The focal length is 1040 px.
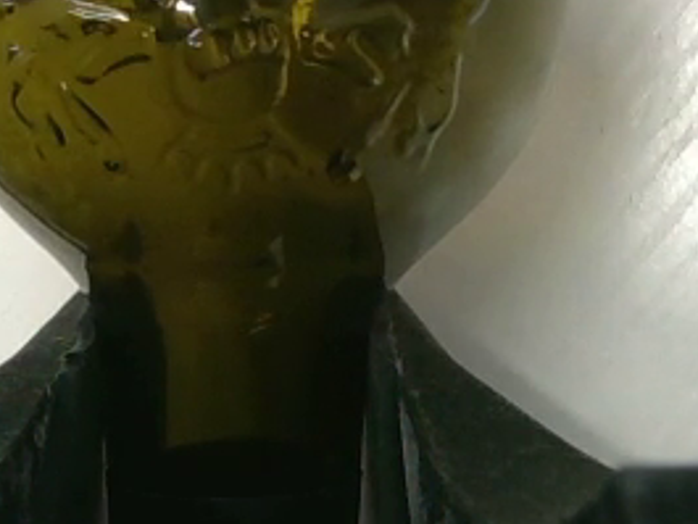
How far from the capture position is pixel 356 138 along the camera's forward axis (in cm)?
9.4

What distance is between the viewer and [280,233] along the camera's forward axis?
9.7cm

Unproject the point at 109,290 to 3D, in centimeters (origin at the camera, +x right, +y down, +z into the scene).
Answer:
(-2.4, 0.3, 10.2)

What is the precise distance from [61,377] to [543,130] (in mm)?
85

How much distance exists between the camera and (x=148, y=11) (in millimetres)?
87

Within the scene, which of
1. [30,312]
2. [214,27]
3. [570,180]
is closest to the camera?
[214,27]

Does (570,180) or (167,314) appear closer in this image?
(167,314)

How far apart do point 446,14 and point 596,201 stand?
0.224 ft

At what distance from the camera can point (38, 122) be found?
3.67 inches

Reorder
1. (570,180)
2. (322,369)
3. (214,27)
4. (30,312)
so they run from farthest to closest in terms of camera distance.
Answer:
(30,312) → (570,180) → (322,369) → (214,27)

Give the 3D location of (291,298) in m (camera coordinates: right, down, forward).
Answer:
(-0.006, 0.003, 0.102)

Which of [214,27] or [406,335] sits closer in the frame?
[214,27]

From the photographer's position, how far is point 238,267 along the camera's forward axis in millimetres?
98

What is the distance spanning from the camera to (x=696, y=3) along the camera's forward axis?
0.150 meters

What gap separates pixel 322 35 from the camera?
0.089m

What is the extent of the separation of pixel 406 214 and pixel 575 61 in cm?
6.6

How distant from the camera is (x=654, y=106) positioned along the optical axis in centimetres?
15.2

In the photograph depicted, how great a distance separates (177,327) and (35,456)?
2.0 centimetres

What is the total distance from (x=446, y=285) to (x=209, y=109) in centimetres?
8.0

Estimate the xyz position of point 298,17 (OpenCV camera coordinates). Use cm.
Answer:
(-0.4, -2.1, 8.7)

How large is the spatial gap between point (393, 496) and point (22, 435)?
35 millimetres

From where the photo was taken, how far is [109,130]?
3.60 inches

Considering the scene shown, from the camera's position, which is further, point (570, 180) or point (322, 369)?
point (570, 180)
